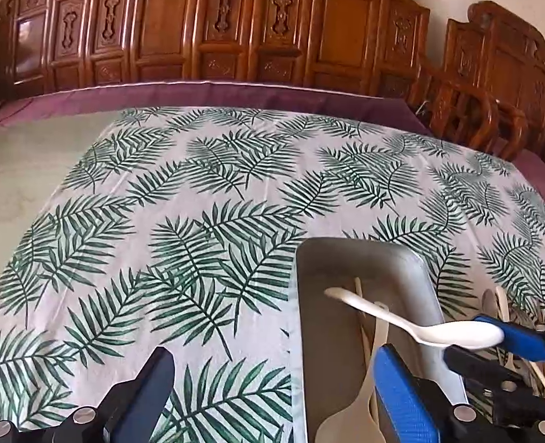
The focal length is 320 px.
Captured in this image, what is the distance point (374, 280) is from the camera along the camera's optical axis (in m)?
0.306

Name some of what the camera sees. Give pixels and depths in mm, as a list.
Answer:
- white spoon (461, 335): 163 mm
- metal tray (424, 287): 259 mm

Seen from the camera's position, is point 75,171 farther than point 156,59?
No

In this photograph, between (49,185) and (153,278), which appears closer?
(153,278)

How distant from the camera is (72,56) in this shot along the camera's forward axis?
107.8 cm

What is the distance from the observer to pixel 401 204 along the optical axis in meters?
0.431

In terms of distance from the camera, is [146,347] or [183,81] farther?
[183,81]

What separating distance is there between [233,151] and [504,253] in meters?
0.443

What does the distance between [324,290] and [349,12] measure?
1.204 meters

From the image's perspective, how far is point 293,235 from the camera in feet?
1.169

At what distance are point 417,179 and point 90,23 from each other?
4.612ft

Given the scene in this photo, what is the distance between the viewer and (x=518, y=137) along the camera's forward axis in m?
0.704

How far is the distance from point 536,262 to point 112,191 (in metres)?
0.647

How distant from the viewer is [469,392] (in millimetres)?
223

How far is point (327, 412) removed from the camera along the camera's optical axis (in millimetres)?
208

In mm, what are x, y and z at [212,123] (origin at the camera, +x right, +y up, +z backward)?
(-110, 184, -567)

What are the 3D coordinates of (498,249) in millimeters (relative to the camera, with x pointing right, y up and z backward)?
(336, -29, -387)

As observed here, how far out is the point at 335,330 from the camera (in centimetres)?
26.5
